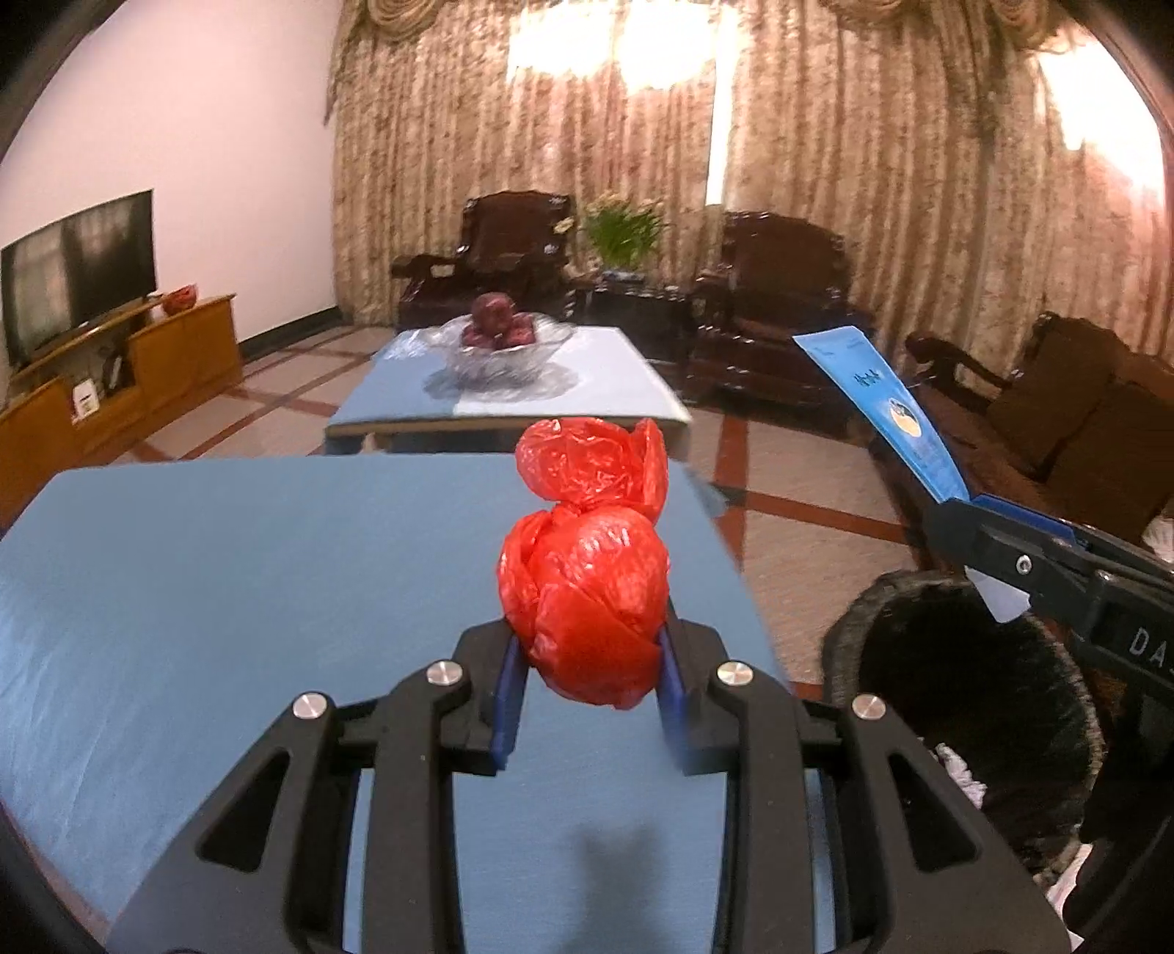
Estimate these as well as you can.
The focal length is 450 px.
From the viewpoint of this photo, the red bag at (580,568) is 9.1 cm away.
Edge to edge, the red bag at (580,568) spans 3.8 cm.
